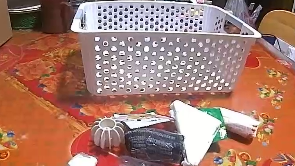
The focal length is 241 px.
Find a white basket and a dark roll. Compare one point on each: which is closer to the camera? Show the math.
White basket: pixel (160, 53), depth ≈ 33.8 cm
Dark roll: pixel (154, 143), depth ≈ 26.4 cm
Depths: 26.4 < 33.8
Closer: dark roll
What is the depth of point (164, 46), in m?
0.33
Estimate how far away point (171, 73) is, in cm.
37.0
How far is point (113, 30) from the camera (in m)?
0.31
